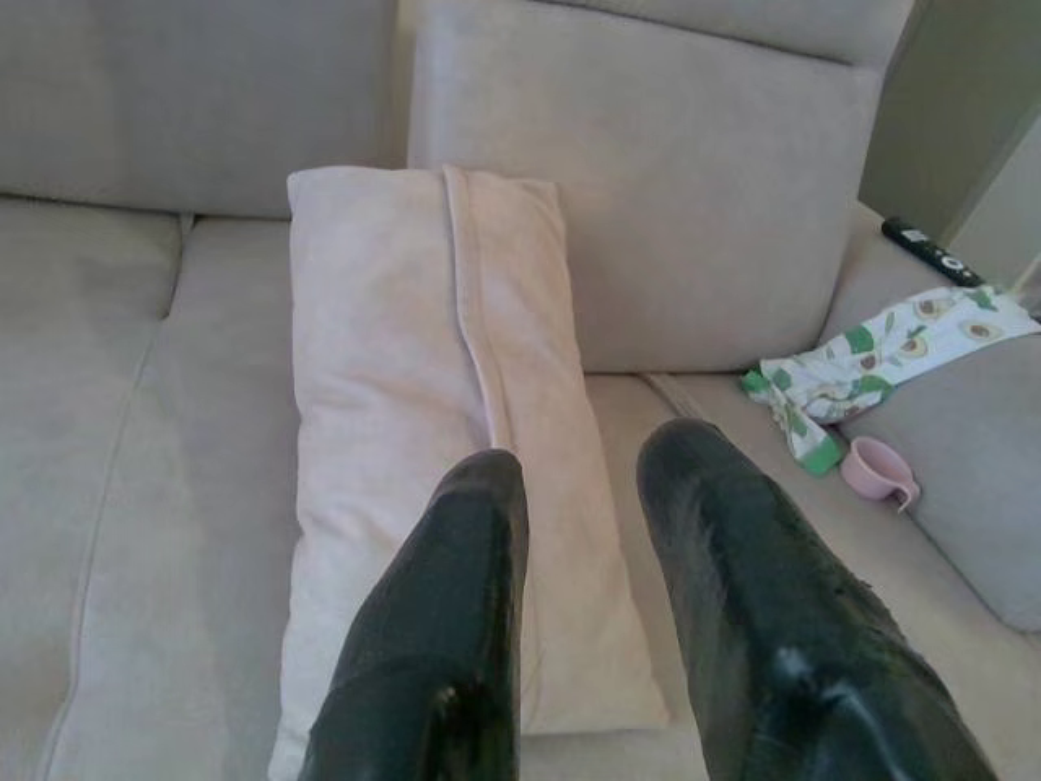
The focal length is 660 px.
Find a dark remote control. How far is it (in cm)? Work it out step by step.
Position in the image: (931, 249)
Opposite edges: (885, 222), (979, 286)
Size in pixels = sqrt((979 - 885)^2 + (286 - 222)^2) = 114 px
True size ≈ 16.1 cm
Distance = focal length * true size / size in pixels = 660 * 16.1 / 114 = 93.2 cm
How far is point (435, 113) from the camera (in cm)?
66.3
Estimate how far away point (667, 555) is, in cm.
8.9
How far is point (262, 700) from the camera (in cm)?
45.6
